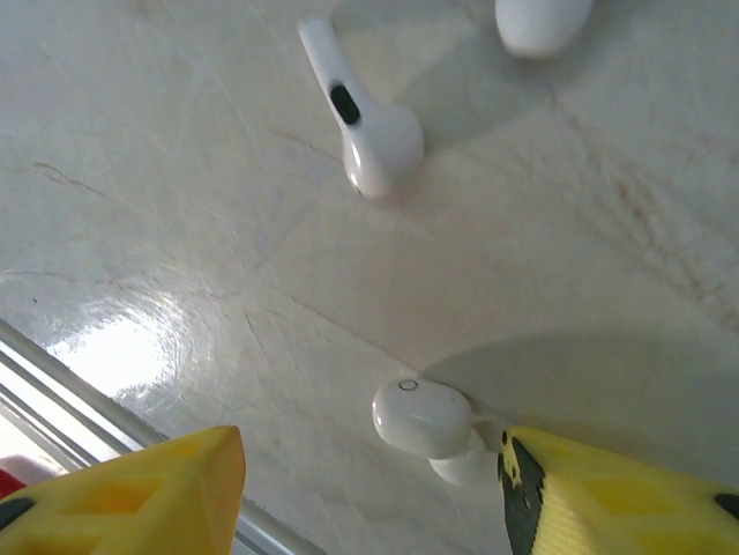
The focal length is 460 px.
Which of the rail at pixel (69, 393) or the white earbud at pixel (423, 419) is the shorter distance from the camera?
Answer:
Going with the white earbud.
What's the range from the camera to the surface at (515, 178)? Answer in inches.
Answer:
Estimated at 3.0 inches.
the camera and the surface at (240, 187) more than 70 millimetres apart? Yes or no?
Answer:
yes
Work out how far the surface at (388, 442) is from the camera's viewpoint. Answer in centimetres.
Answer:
Somewhere near 10.2 centimetres.
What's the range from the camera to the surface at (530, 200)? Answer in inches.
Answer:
Estimated at 3.0 inches.
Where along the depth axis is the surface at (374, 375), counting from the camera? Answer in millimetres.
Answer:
109 millimetres, roughly.
